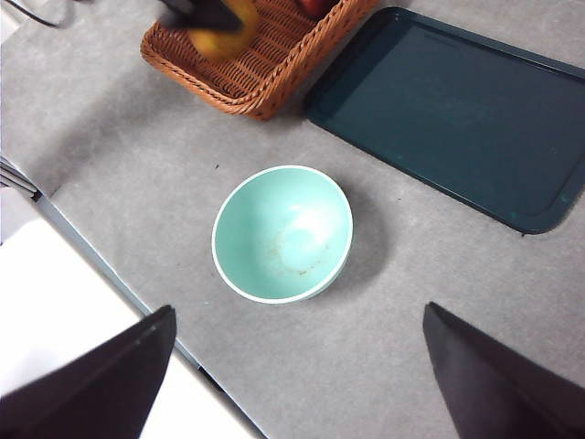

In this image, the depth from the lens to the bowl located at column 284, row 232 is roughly 39.3 cm.
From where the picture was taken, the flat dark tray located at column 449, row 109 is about 39.6 cm away.
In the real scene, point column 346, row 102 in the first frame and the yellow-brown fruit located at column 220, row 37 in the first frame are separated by 15.0 cm, point to point.
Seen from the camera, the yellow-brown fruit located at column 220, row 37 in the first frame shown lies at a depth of 43.7 cm.
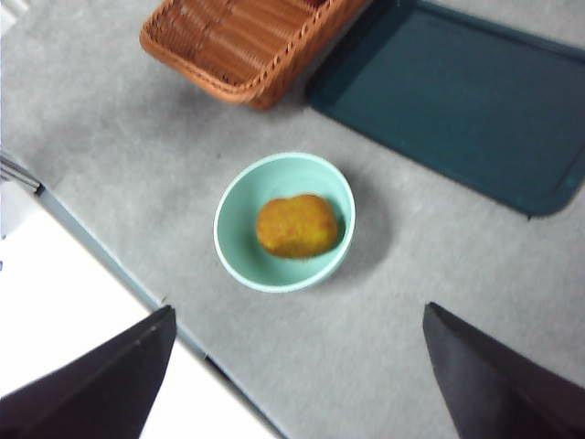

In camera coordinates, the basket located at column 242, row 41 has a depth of 48.6 cm.
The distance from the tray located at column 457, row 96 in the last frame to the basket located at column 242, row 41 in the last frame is 25.4 cm.
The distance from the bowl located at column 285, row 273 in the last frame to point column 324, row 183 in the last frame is 8.7 cm.
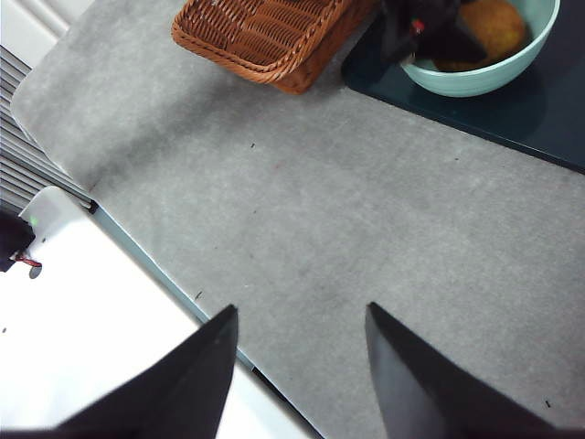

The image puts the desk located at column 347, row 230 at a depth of 34.1 cm.
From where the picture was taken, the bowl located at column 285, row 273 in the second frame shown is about 36.3 cm away.
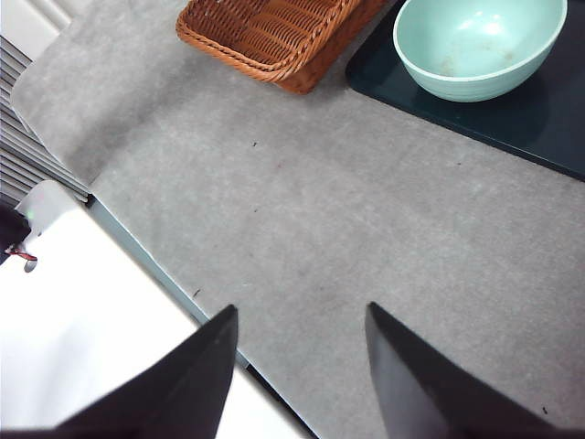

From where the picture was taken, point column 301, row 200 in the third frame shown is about 37.1 cm away.
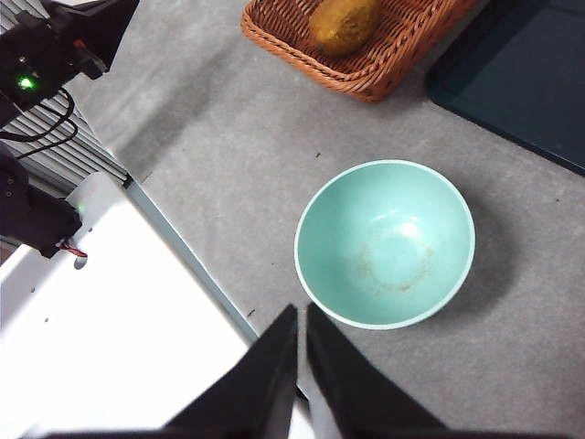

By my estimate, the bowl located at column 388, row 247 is 32.6 cm from the camera.
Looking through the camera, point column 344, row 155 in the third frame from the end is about 37.3 cm away.
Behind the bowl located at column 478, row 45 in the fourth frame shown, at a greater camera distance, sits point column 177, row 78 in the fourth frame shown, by 15.0 cm.
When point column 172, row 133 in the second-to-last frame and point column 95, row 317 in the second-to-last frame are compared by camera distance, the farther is point column 172, row 133 in the second-to-last frame.
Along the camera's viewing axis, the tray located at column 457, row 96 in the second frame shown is 38.7 cm out.
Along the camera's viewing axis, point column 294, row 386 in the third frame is 30.6 cm out.
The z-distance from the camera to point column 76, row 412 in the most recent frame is 37.7 cm.
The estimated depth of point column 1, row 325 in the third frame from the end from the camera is 45.2 cm.
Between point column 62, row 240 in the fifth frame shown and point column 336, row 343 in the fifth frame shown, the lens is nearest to point column 336, row 343 in the fifth frame shown.
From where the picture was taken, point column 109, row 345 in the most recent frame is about 39.4 cm away.
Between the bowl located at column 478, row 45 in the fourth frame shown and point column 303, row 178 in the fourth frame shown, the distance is 19.3 cm.
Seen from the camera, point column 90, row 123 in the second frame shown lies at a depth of 52.0 cm.
